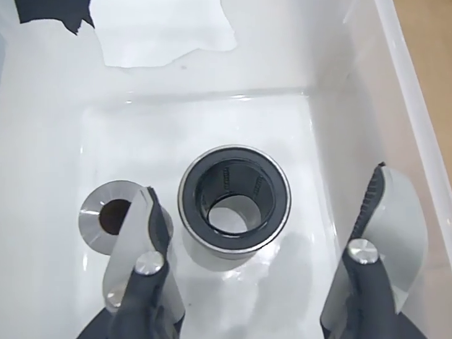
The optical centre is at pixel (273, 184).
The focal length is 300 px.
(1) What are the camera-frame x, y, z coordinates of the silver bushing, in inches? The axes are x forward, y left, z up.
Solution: [5.7, 3.3, -0.7]
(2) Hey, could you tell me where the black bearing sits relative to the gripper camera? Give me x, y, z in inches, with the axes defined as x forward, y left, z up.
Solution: [5.5, 1.3, -0.2]
